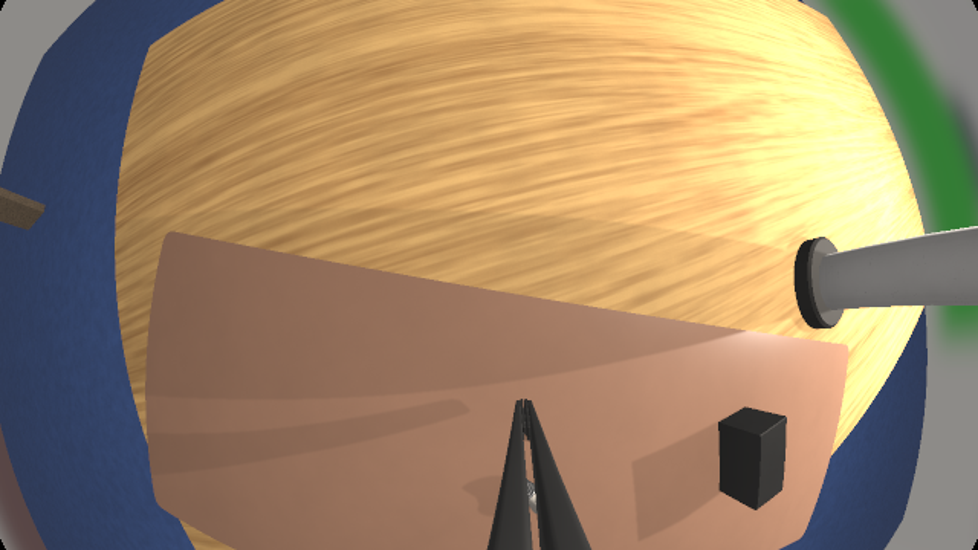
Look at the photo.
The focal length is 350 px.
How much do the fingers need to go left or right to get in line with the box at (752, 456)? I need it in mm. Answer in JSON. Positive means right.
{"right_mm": 164}
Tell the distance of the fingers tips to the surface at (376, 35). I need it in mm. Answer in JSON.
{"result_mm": 288}
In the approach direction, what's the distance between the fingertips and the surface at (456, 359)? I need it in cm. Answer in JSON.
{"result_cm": 2.0}
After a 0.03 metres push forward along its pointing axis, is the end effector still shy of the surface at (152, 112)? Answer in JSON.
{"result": true}
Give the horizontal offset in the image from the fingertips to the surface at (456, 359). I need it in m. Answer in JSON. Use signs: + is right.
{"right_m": -0.038}
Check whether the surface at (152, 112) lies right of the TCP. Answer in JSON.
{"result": false}
